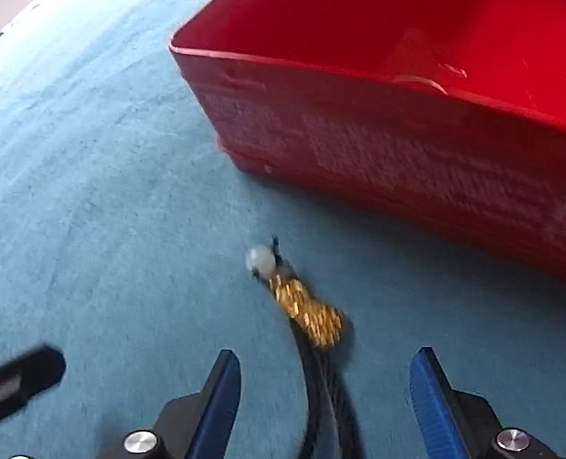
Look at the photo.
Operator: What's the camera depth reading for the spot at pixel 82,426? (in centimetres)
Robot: 14.9 cm
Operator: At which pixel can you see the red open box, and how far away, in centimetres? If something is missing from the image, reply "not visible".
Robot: 551,106, 16.4 cm
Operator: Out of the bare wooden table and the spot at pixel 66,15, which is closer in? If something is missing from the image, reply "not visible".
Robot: not visible
